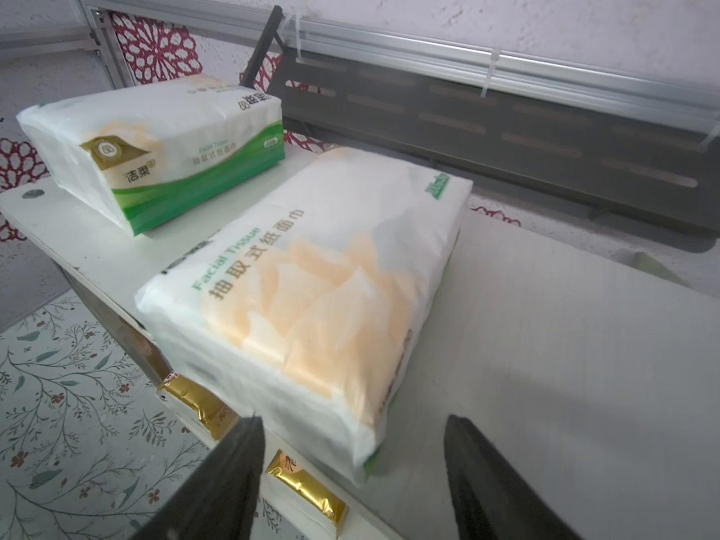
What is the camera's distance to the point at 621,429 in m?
0.131

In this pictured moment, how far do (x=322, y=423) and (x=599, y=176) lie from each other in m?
0.328

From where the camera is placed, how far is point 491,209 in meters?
0.427

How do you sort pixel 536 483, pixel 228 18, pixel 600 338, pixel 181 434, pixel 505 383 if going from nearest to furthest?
pixel 536 483 → pixel 505 383 → pixel 600 338 → pixel 228 18 → pixel 181 434

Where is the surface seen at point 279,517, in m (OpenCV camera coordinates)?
(-0.102, 0.290, 0.382)

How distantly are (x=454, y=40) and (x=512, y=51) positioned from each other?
6.3 centimetres

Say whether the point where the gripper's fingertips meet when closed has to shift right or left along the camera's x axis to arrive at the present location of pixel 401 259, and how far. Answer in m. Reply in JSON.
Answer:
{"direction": "right", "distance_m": 0.018}

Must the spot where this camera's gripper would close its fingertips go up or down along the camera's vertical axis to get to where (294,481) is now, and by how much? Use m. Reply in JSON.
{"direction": "down", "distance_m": 0.138}

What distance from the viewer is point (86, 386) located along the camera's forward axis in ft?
1.539

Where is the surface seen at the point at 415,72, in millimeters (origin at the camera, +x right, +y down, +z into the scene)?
(63, -210, 342)

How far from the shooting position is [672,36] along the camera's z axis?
0.271 metres

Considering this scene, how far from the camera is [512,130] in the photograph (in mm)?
311

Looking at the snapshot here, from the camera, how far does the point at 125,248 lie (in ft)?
0.600

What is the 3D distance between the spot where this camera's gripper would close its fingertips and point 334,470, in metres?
0.024

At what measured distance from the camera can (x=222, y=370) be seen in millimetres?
111

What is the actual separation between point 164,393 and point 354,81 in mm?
413

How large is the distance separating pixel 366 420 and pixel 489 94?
1.138ft

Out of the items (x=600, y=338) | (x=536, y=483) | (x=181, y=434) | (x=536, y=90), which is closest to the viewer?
(x=536, y=483)

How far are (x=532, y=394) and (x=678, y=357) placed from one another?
3.44 inches

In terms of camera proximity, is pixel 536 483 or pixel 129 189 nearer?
pixel 536 483

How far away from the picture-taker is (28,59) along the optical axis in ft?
1.557

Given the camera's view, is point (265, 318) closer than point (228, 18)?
Yes

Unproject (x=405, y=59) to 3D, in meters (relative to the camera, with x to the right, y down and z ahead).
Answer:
(0.051, -0.221, 0.338)

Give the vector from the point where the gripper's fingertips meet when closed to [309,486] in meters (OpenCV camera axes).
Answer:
(-0.046, 0.141, 0.191)

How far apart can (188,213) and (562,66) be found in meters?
0.355

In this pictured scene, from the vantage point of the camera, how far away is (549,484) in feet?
0.378

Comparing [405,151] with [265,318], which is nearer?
[265,318]
